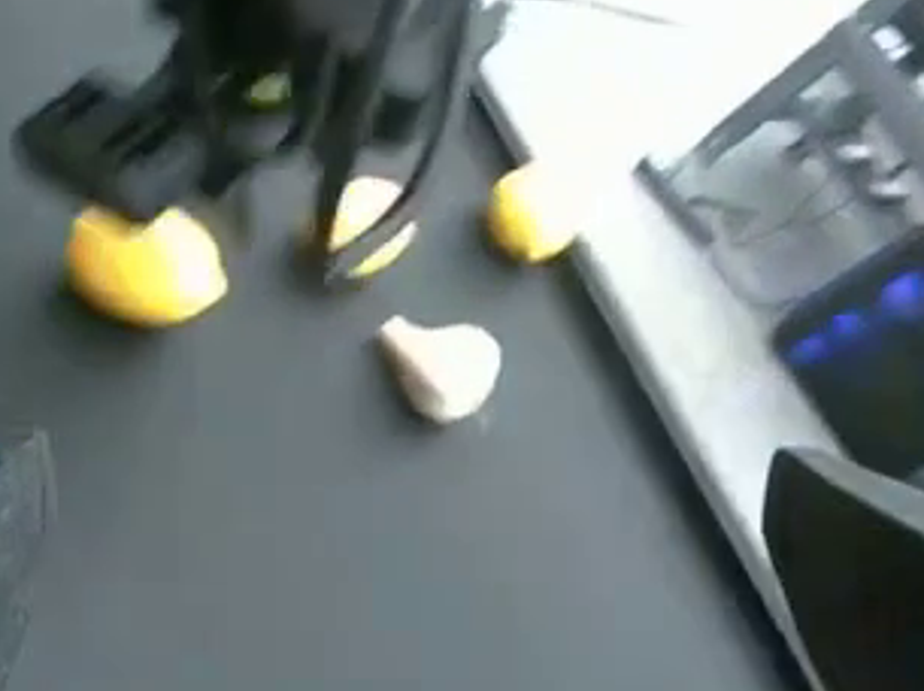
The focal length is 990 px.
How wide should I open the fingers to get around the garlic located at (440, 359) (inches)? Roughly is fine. 2 inches
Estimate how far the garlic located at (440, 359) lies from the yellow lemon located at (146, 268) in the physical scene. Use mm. 162 millimetres
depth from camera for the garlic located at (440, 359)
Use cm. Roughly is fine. 50 centimetres
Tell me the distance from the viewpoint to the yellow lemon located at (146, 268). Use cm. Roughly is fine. 42 centimetres
